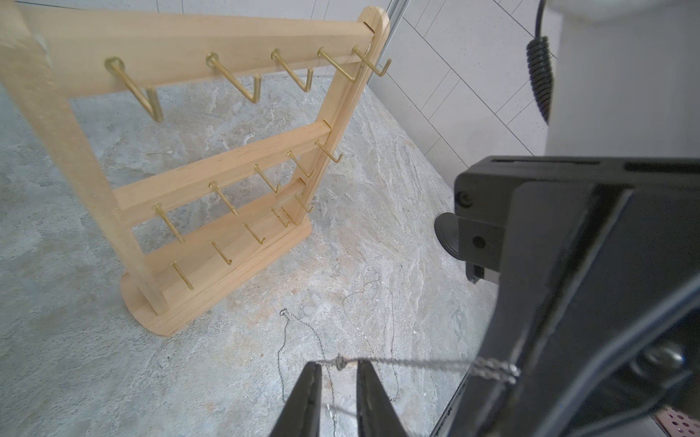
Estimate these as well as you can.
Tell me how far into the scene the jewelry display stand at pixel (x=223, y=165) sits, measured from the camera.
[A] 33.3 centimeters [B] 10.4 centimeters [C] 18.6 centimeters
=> [C]
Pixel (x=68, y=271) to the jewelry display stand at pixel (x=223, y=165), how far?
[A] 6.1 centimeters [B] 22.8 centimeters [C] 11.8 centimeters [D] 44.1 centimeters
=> [B]
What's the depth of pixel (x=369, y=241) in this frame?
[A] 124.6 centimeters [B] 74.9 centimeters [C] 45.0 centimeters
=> [C]
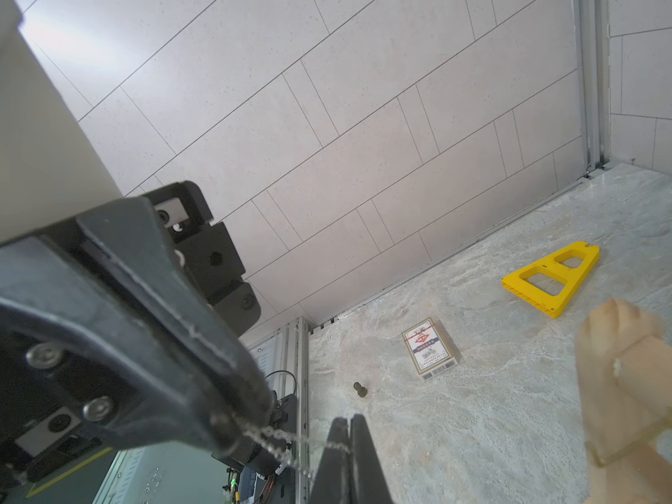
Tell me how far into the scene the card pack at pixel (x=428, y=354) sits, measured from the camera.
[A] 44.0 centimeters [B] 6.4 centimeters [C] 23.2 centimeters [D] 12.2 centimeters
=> [A]
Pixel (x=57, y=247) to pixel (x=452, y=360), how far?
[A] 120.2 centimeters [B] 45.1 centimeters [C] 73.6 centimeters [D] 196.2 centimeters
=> [B]
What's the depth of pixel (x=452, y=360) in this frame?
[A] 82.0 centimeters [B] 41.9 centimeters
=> [B]
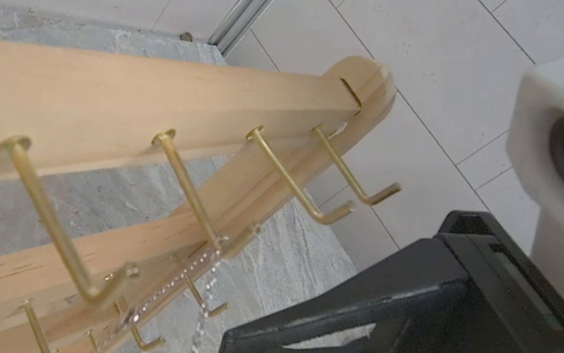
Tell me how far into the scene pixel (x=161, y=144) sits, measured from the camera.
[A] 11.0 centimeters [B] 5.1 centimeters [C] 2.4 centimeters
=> [A]
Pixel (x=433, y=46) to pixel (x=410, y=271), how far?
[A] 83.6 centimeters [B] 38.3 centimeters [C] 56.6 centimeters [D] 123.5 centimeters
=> [C]
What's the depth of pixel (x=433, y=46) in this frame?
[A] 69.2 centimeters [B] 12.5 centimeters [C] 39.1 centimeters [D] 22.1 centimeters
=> [A]
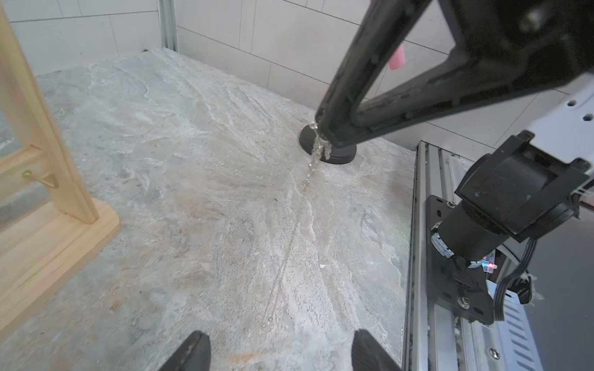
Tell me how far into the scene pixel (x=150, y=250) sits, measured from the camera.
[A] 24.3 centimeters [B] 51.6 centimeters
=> [A]
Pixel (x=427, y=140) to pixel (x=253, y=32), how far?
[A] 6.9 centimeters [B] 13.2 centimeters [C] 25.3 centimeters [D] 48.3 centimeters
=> [D]
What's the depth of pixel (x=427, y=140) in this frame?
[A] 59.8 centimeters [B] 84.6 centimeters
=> [A]
